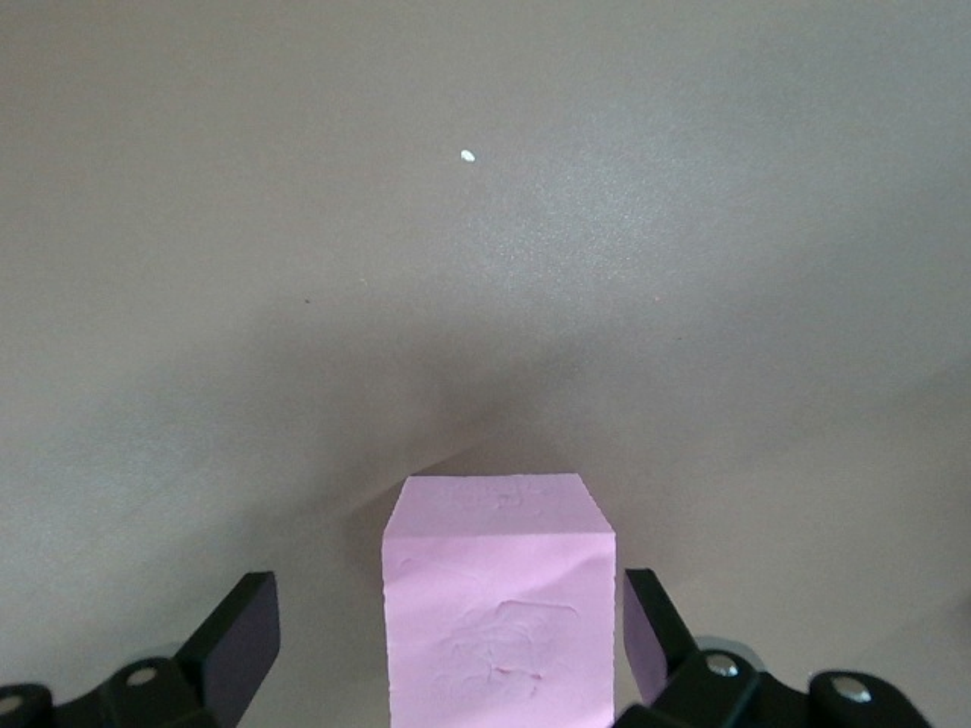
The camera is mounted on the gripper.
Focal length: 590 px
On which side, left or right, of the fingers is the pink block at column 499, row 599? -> Right.
